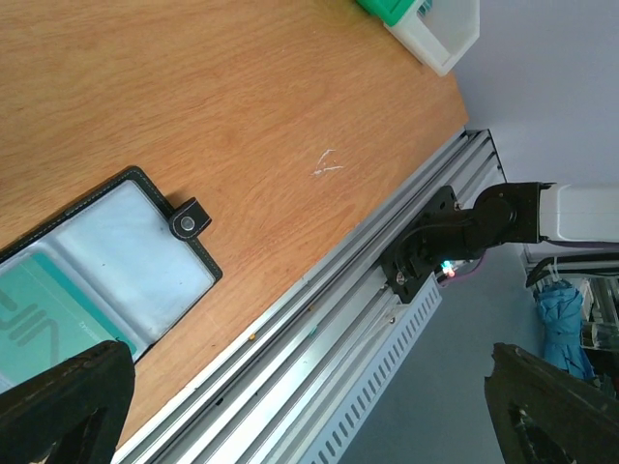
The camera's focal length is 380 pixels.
What's the straight-line gap from fingertip to the teal VIP card in centimeters? Round it. Reply in plain English.

The Euclidean distance from the gripper fingertips to the teal VIP card is 19 centimetres.

